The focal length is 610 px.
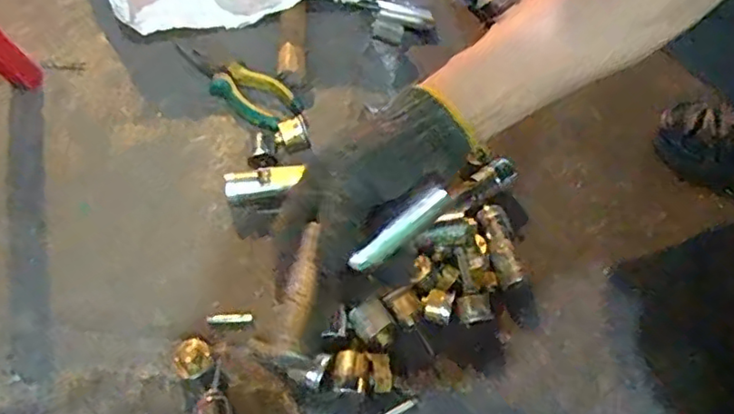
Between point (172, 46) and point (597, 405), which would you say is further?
point (172, 46)

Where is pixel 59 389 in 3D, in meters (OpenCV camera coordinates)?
(-0.232, 0.139, 0.469)

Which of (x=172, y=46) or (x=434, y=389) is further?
(x=172, y=46)

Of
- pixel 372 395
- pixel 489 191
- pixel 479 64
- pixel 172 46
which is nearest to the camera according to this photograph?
pixel 479 64

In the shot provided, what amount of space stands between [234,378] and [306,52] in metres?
0.349

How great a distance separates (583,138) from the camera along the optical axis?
2.040 ft

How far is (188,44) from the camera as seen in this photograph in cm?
66.6

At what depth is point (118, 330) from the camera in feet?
1.622

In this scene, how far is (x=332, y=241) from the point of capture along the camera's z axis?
1.303 ft

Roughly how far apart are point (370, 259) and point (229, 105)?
30.0 centimetres

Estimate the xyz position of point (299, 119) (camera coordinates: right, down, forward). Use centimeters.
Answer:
(-6.4, -8.4, 59.2)

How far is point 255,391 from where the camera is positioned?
1.518ft

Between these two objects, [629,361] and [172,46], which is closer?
[629,361]

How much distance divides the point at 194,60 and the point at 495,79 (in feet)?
1.238

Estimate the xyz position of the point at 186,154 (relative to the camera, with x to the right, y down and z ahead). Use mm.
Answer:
(-173, -49, 598)

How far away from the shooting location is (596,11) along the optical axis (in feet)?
1.214

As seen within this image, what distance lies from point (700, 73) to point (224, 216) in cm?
50.2

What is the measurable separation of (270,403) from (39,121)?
36.9cm

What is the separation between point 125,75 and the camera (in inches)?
25.53

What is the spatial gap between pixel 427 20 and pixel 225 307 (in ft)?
1.380

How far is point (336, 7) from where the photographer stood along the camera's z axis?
0.703 meters

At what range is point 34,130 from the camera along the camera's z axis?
0.604m

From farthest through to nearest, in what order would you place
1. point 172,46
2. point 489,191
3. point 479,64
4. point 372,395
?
point 172,46, point 489,191, point 372,395, point 479,64
